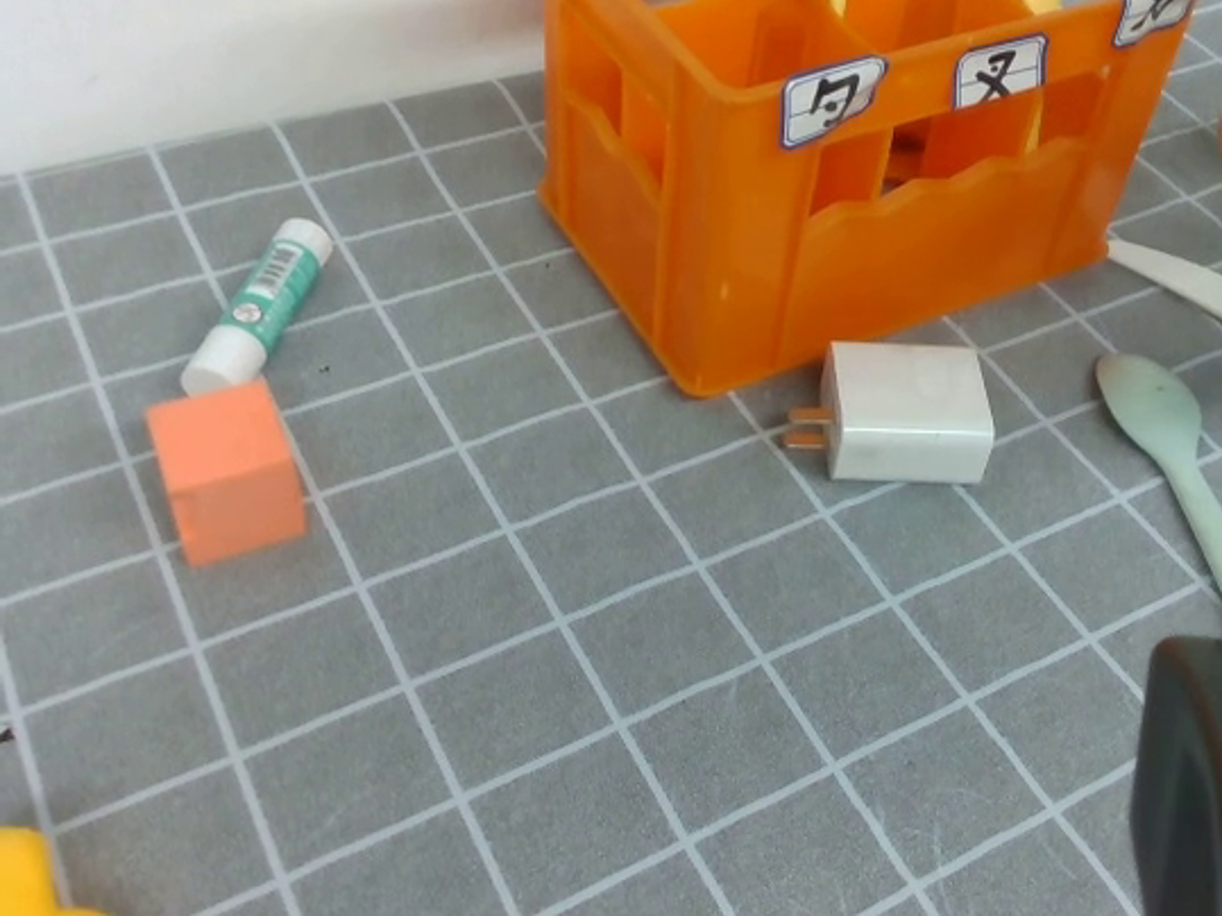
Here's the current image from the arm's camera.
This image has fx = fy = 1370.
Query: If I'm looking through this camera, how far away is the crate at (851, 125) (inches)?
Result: 17.5 inches
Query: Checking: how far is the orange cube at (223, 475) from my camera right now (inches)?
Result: 16.1 inches
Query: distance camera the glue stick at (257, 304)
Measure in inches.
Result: 19.1 inches
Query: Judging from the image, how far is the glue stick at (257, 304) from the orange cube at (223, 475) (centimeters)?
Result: 9.5 centimeters
